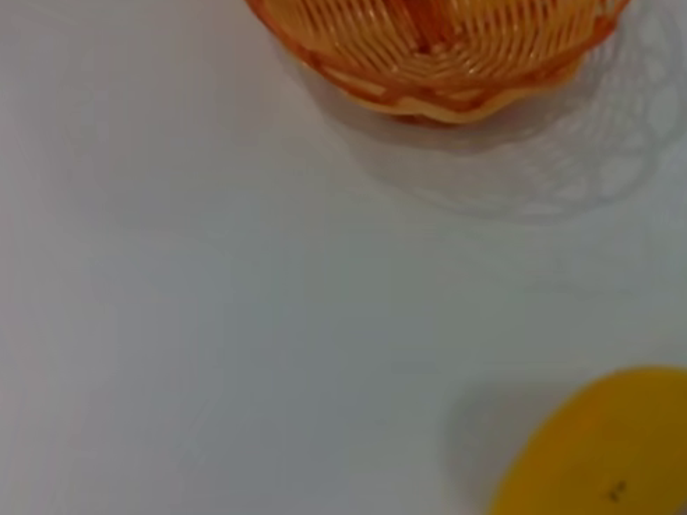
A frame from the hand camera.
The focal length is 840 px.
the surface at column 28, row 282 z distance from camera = 25.1 cm
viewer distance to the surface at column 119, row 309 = 24.5 cm
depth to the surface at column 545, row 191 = 25.7 cm
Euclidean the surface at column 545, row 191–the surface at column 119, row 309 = 13.1 cm
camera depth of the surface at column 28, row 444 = 22.7 cm
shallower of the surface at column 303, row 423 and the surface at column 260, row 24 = The surface at column 303, row 423
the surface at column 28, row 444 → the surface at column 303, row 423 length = 7.3 cm
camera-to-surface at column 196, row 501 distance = 21.7 cm
